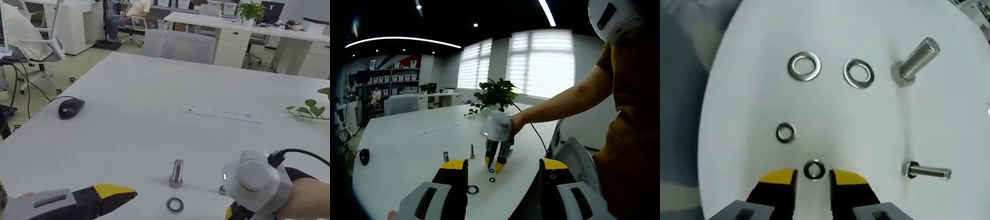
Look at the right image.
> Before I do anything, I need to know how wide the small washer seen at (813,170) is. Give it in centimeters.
2.0 centimetres
